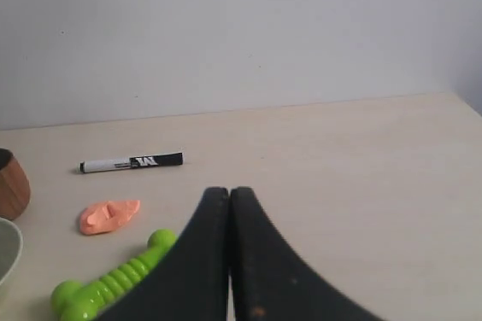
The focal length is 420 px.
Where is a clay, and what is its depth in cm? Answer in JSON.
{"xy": [105, 216], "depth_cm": 51.3}
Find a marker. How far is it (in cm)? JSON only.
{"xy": [138, 162], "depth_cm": 60.3}
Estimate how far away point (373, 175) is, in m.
0.559
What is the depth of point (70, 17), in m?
0.641
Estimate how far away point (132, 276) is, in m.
0.417
